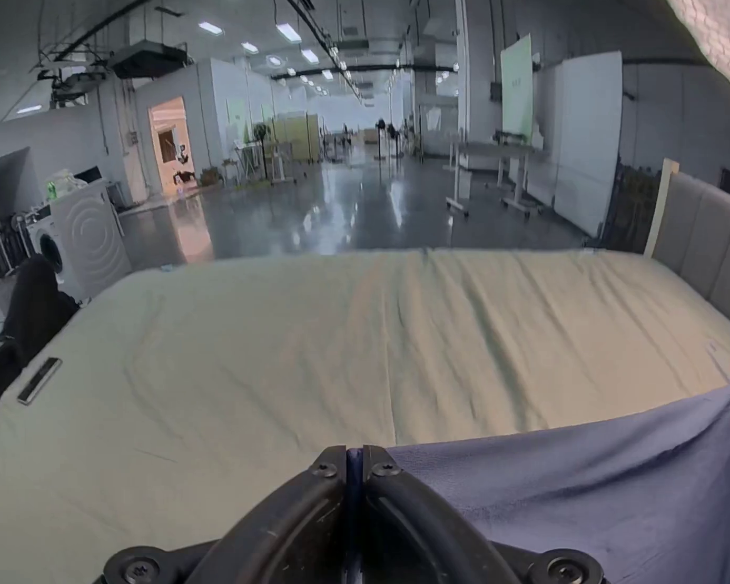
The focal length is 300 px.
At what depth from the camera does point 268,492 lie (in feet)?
0.89

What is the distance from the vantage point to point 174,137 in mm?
5455

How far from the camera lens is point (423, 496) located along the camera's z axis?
67 mm

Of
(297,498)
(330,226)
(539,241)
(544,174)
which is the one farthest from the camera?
(544,174)

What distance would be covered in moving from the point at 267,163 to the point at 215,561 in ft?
20.65

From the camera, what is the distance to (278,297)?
63.6 cm

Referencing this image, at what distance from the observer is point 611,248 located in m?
2.17

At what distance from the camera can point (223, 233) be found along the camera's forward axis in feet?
9.37

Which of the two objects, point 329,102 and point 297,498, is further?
point 329,102

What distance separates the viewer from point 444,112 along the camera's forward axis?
580.2cm

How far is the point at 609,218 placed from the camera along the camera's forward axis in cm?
204.0

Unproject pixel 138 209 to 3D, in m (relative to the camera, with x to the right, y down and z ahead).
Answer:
(-4.679, -1.843, 4.965)

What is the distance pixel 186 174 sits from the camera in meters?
5.85

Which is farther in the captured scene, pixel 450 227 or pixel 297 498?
pixel 450 227

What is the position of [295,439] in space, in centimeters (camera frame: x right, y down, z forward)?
(-8.6, 18.1, 33.4)

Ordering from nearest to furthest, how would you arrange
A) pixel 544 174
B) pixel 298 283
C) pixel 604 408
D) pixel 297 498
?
1. pixel 297 498
2. pixel 604 408
3. pixel 298 283
4. pixel 544 174

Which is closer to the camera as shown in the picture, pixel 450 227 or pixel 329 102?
pixel 450 227

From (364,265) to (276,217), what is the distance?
2670mm

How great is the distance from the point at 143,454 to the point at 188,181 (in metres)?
7.36

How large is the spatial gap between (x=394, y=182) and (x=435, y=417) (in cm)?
433.8

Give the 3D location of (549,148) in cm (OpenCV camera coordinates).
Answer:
(219.1, -175.1, 290.9)

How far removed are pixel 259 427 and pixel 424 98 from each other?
7.14 m

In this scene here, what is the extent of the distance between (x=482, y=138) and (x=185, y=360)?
5862mm
